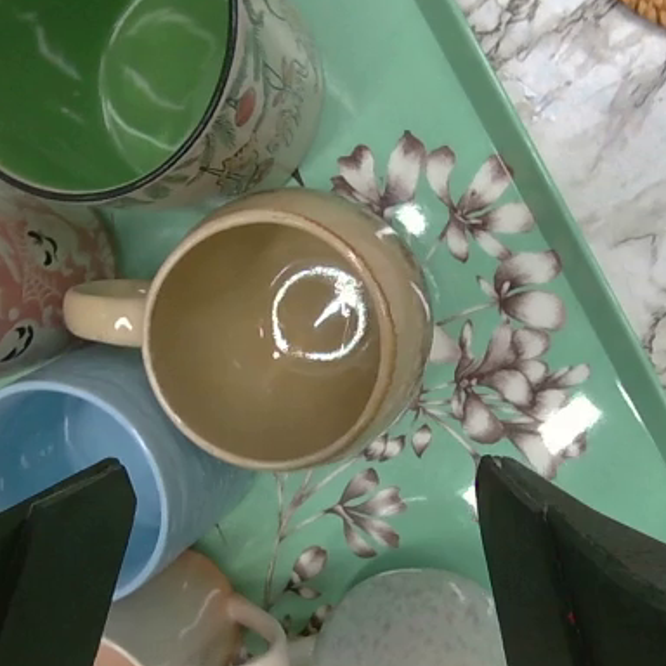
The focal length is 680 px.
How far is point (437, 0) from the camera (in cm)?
25.9
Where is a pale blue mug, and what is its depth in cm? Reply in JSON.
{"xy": [11, 427], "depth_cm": 27.7}
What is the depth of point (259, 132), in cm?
22.2
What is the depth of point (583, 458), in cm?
29.7
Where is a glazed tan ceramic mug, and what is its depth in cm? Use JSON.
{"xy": [281, 328], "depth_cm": 29.6}
